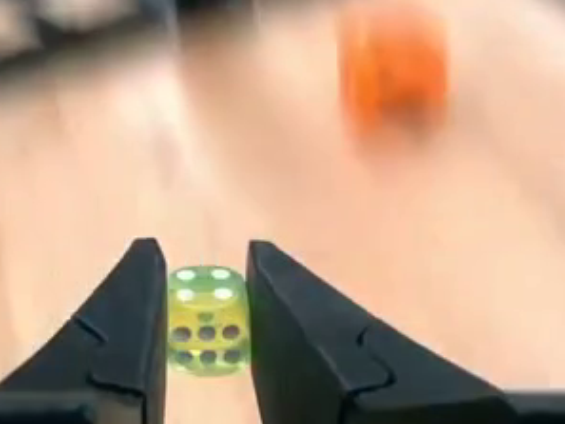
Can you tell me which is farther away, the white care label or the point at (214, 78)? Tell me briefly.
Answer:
I can't tell, because I don't see any white care label.
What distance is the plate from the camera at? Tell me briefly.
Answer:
I don't see any plate in this image.
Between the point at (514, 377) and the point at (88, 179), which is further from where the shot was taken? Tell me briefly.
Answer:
the point at (88, 179)
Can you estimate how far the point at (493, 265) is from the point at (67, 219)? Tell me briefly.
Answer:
I'd say 35.8 centimeters.
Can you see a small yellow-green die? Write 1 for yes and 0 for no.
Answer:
1
